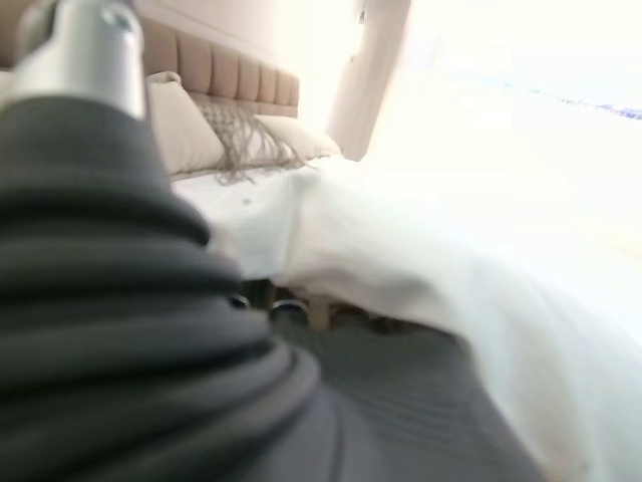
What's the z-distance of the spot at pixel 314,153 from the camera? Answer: 147.1 centimeters or so.
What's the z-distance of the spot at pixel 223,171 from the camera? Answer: 97.6 centimeters or so.
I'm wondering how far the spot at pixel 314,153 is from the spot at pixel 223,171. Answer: It's about 62.8 centimeters.
